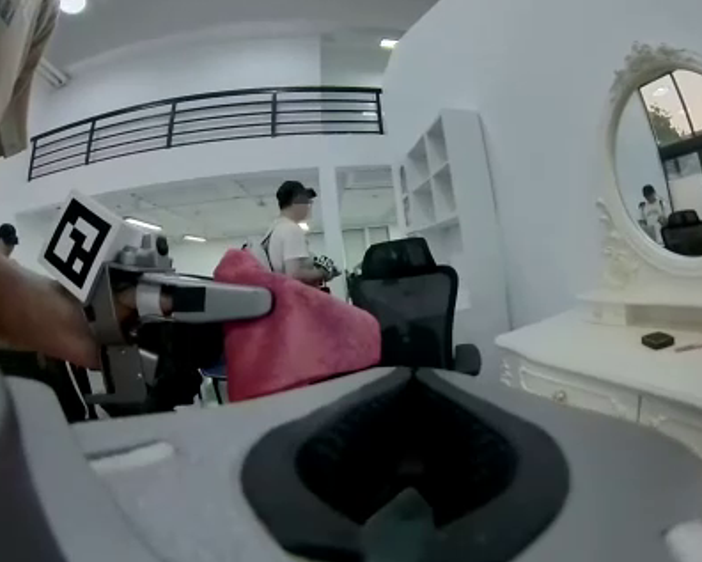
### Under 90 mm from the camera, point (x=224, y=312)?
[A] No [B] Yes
[A]

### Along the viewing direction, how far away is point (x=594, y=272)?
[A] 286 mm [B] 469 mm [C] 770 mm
[C]

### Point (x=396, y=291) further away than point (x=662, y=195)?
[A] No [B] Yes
[B]

